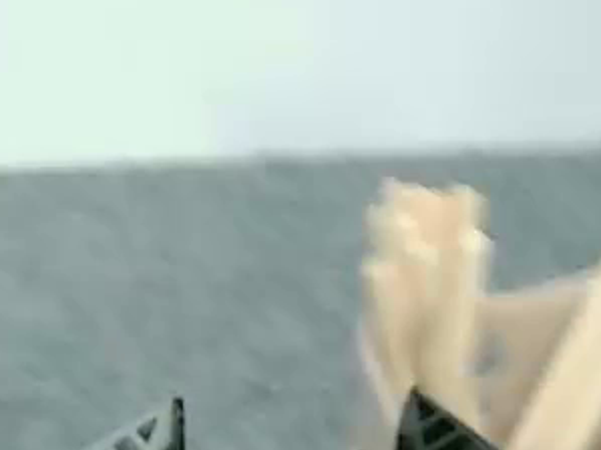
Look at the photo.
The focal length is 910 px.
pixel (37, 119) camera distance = 511 mm
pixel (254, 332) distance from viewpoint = 363 mm
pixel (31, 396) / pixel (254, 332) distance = 90 mm
